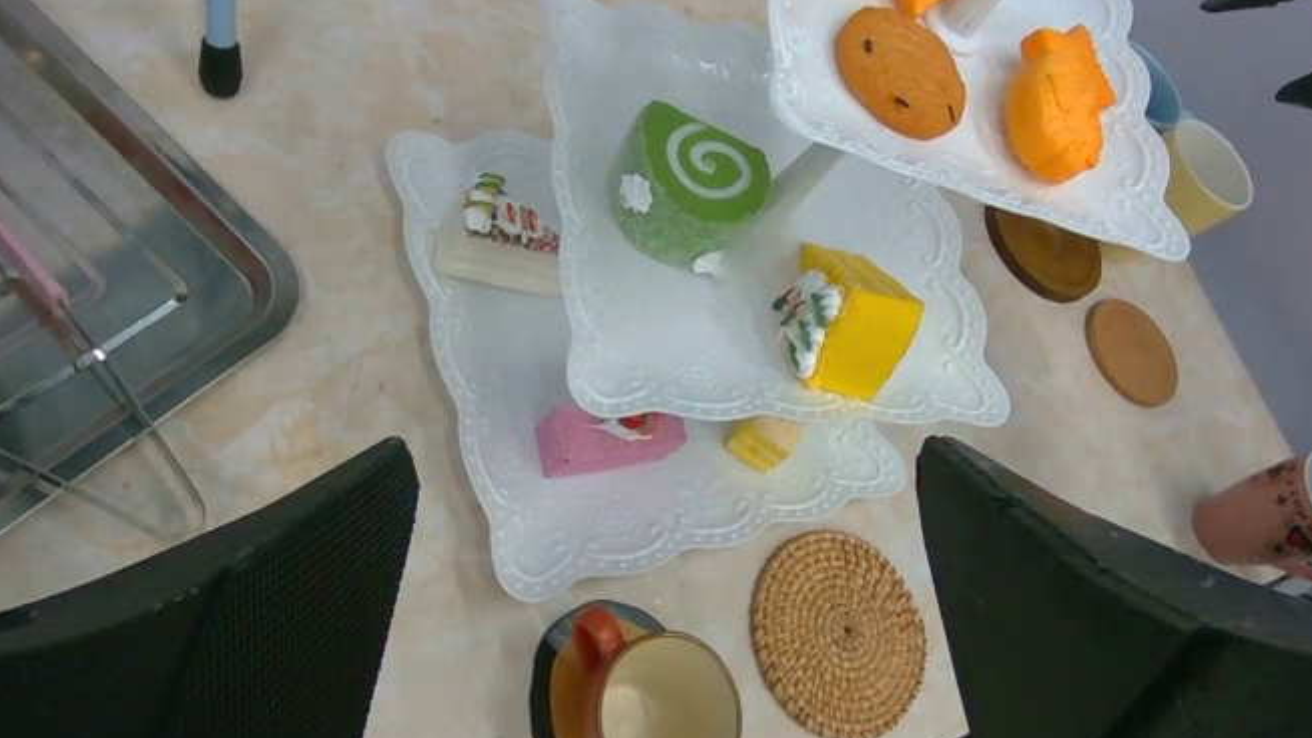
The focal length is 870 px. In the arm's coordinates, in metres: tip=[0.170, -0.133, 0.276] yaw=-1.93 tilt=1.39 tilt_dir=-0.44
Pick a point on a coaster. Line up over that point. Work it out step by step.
Coaster: pixel (837, 622)
Spot straight below the gripper: (400, 669)
Offset right in the image: about 0.220 m
Offset up in the image: about 0.038 m
Image right, in the arm's axes = (cos(yaw), sin(yaw)) = (cos(-1.93), sin(-1.93)) = (-0.352, -0.936)
Image up, in the arm's axes = (-sin(yaw), cos(yaw)) = (0.936, -0.352)
Move = offset right * image right + offset up * image up = 0.220 * (-0.352, -0.936) + 0.038 * (0.936, -0.352) = (-0.042, -0.219) m
Goal = tip + move = (0.170, -0.133) + (-0.042, -0.219) = (0.128, -0.352) m
Distance to move = sqrt((-0.042)^2 + (-0.219)^2) = 0.223 m
Lined up already (within 0.02 m)? 0.223 >= 0.02, so no
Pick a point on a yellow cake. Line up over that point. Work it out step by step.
Yellow cake: pixel (849, 311)
Spot straight below the gripper: (400, 669)
Offset right in the image: about 0.115 m
Offset up in the image: about 0.108 m
Image right, in the arm's axes = (cos(yaw), sin(yaw)) = (cos(-1.93), sin(-1.93)) = (-0.352, -0.936)
Image up, in the arm's axes = (-sin(yaw), cos(yaw)) = (0.936, -0.352)
Move = offset right * image right + offset up * image up = 0.115 * (-0.352, -0.936) + 0.108 * (0.936, -0.352) = (0.061, -0.146) m
Goal = tip + move = (0.170, -0.133) + (0.061, -0.146) = (0.231, -0.279) m
Distance to move = sqrt(0.061^2 + (-0.146)^2) = 0.158 m
Lined up already (within 0.02 m)? 0.158 >= 0.02, so no
